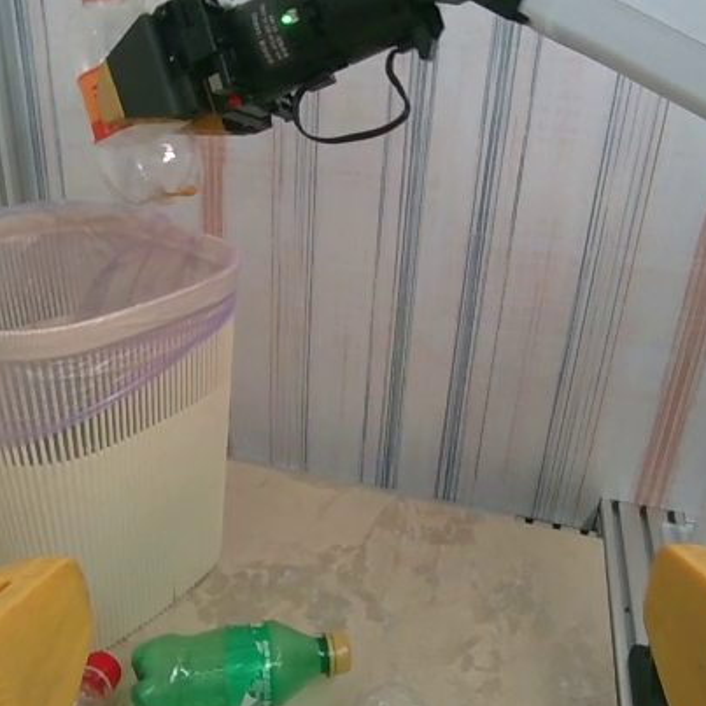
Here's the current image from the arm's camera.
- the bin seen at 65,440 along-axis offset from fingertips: 30 centimetres.
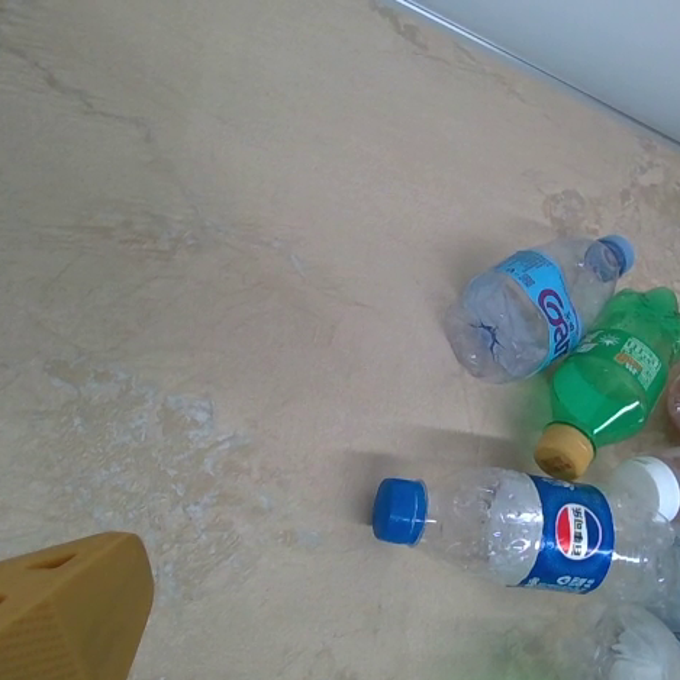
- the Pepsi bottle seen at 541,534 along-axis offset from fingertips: 13 centimetres.
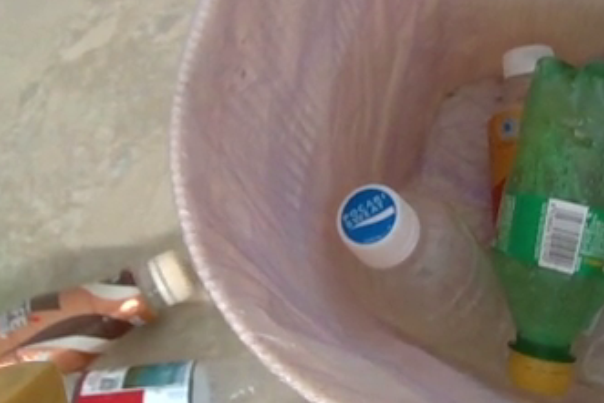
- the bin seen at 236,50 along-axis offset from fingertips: 12 centimetres.
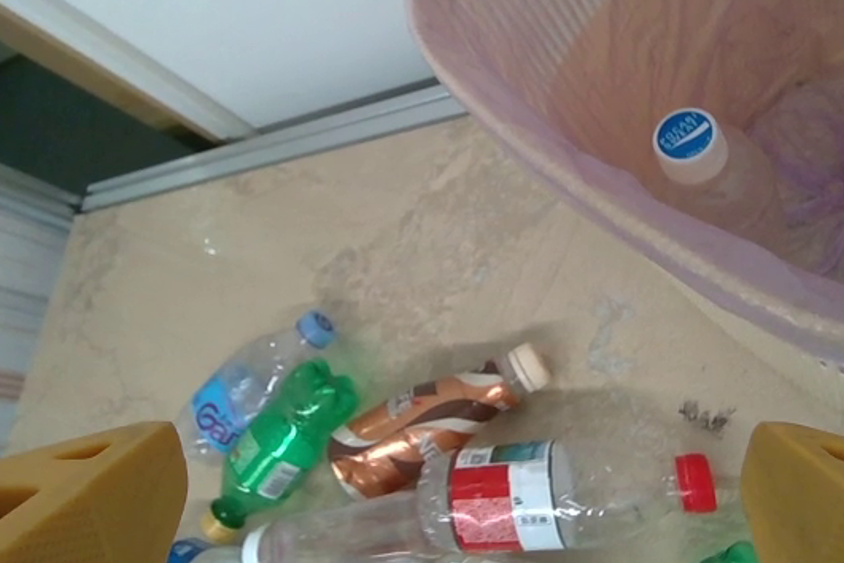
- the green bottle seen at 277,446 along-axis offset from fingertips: 28 centimetres.
